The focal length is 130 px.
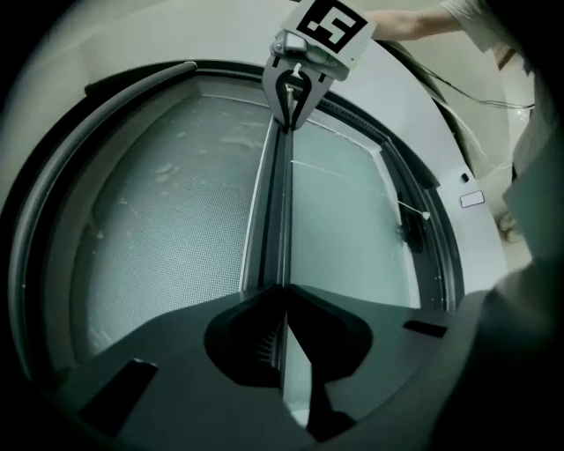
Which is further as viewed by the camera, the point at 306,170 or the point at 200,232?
the point at 306,170

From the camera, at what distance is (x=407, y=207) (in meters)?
0.312

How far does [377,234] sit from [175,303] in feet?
1.218

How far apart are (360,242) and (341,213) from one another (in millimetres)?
67

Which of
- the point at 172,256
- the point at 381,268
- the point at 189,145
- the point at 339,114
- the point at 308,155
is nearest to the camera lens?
the point at 172,256

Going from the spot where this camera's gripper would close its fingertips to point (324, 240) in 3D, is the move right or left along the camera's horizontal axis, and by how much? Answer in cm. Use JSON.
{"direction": "right", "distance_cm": 5.8}

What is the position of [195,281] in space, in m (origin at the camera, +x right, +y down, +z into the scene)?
(-0.101, 0.067, 0.130)

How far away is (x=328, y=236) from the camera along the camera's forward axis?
0.211 metres

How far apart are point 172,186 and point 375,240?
0.381m

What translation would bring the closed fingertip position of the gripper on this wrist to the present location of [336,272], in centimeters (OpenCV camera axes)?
(7.4, 2.4, 8.1)

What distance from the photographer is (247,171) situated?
207 millimetres

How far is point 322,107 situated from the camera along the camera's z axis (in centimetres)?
34.8

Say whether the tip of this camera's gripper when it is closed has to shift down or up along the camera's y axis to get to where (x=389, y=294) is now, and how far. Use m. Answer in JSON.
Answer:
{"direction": "down", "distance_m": 0.094}

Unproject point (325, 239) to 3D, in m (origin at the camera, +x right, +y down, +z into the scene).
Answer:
(0.068, 0.026, 0.207)

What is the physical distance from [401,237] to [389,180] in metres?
0.217

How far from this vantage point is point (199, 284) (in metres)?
0.130

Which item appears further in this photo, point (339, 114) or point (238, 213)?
point (339, 114)

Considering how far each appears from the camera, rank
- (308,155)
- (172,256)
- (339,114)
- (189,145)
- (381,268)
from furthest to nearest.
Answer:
(339,114)
(308,155)
(381,268)
(189,145)
(172,256)

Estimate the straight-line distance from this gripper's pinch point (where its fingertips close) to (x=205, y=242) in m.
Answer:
0.114

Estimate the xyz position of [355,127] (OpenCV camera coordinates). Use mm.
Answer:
(261, -347, 386)

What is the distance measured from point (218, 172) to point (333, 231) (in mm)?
212

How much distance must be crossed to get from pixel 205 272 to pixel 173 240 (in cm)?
5.8

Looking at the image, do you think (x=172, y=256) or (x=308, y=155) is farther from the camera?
(x=308, y=155)

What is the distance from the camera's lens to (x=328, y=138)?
0.346m

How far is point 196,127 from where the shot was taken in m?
0.214

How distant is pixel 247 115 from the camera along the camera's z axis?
276 mm

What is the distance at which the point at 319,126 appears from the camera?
36.9cm
